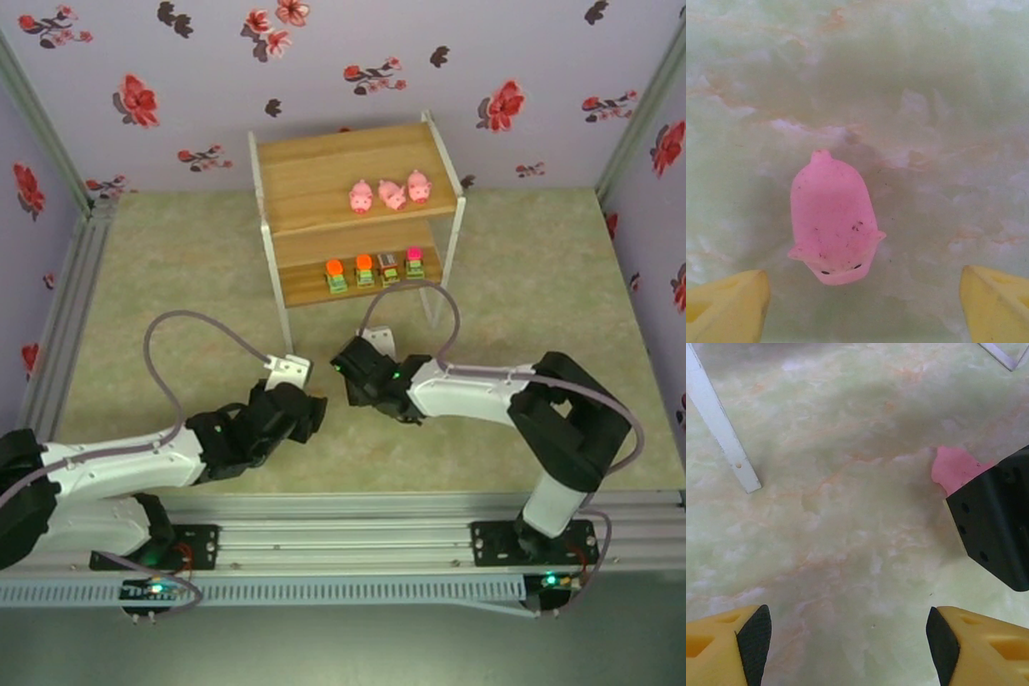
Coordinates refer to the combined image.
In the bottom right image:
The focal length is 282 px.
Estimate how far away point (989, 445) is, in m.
0.239
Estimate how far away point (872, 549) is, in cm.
19.4
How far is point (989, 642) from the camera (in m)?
0.069
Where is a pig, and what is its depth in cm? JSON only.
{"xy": [952, 469], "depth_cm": 19.7}
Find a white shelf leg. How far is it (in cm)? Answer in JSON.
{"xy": [711, 414], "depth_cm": 14.2}
